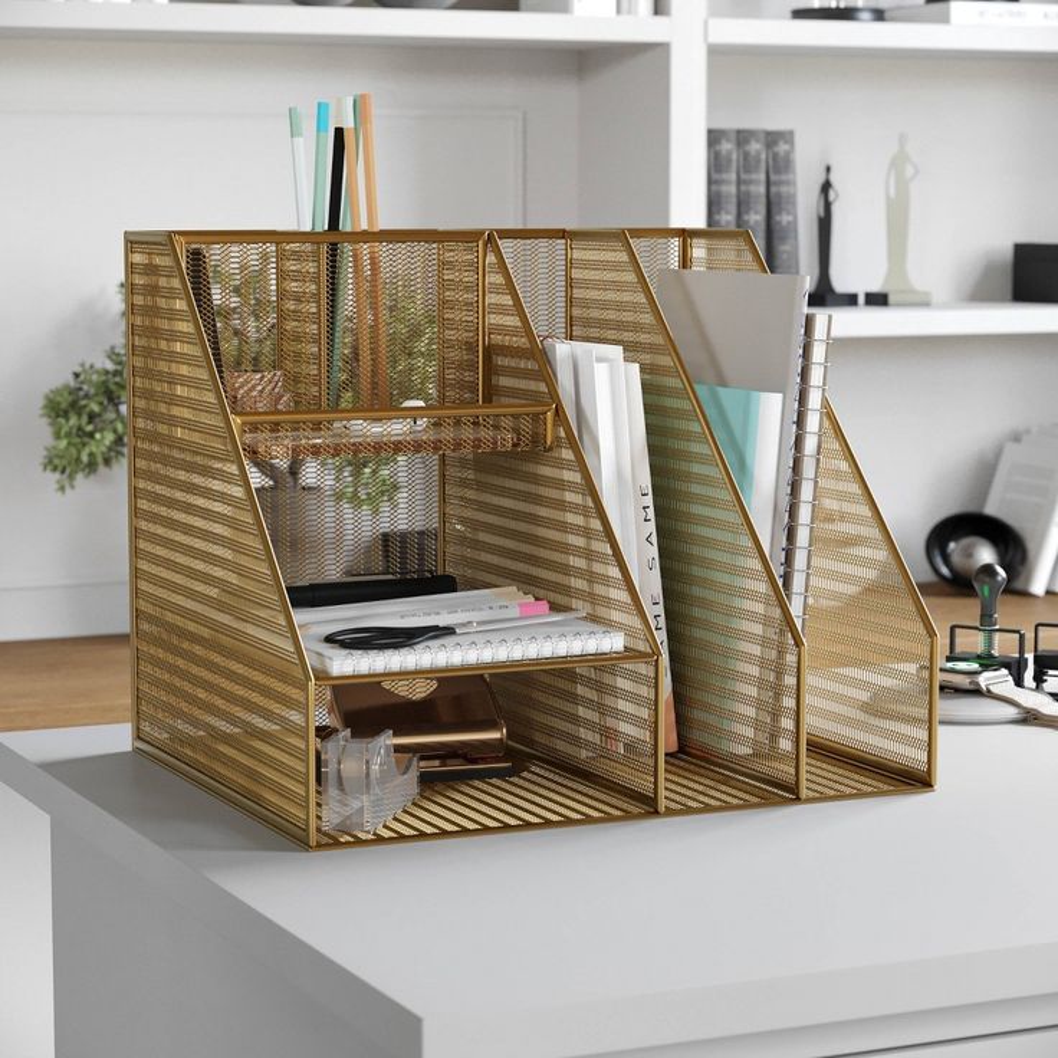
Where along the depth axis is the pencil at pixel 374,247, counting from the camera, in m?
1.67
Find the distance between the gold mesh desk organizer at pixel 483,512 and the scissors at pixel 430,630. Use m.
0.18
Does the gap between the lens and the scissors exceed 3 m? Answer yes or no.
no
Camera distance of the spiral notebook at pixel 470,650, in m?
1.50
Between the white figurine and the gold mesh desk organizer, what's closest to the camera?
gold mesh desk organizer
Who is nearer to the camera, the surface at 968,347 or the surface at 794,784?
surface at 794,784
